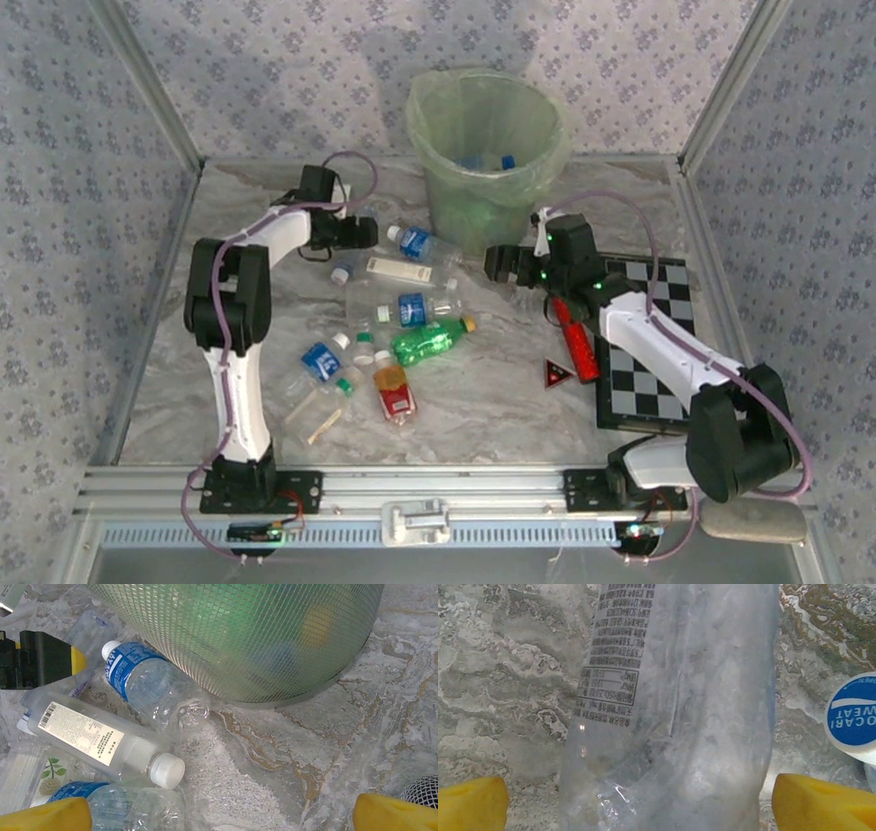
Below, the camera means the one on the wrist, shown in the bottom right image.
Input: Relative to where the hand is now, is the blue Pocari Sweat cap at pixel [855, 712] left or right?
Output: Right
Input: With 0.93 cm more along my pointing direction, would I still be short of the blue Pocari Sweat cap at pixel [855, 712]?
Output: Yes
